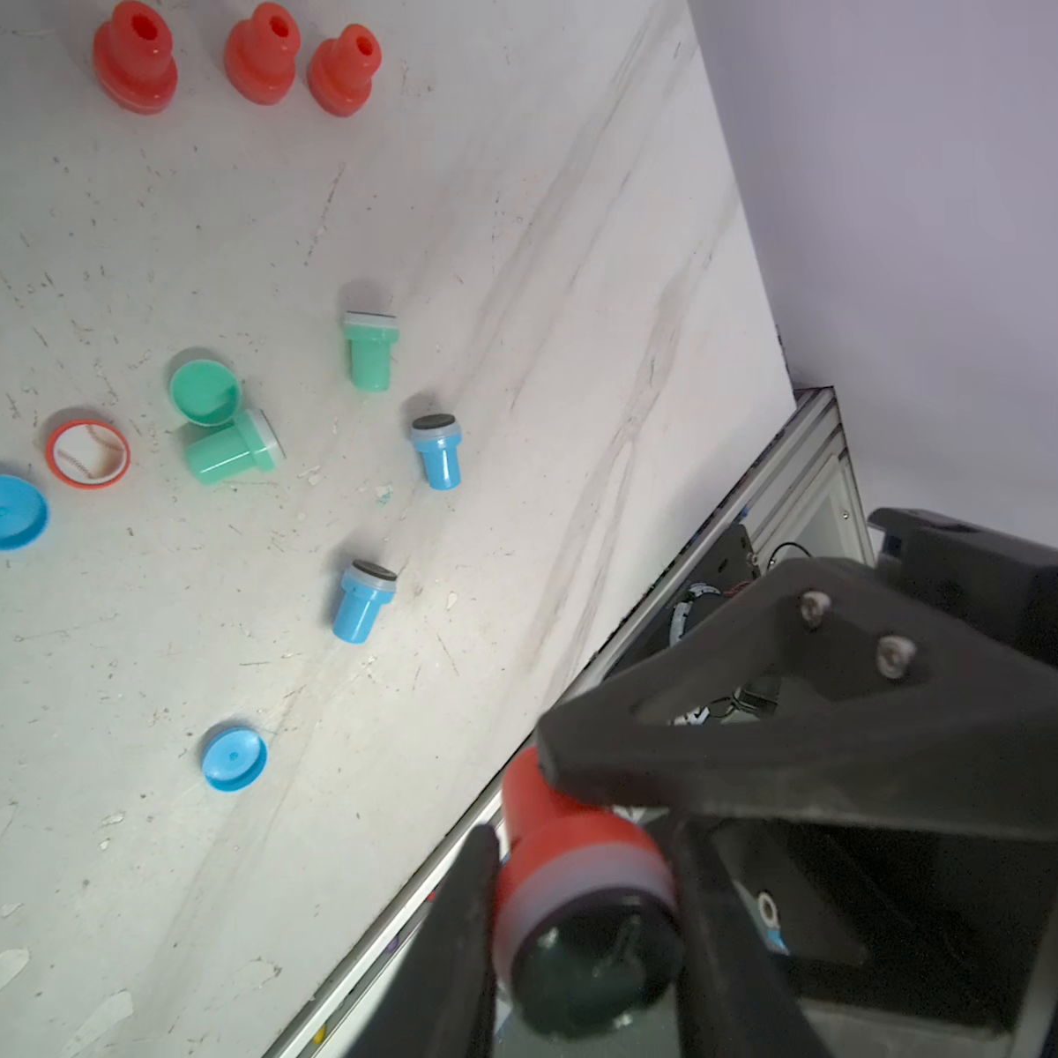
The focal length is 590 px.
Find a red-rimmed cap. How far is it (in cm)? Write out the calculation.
Location: (88, 455)
Edge pixels: (86, 419), (86, 489)
Size in pixels = 489 - 419 = 70 px
Physical size: about 2.6 cm
Depth = focal length * physical size / size in pixels = 590 * 2.6 / 70 = 21.9 cm
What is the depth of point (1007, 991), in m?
0.103
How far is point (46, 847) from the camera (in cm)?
23.8
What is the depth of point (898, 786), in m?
0.090
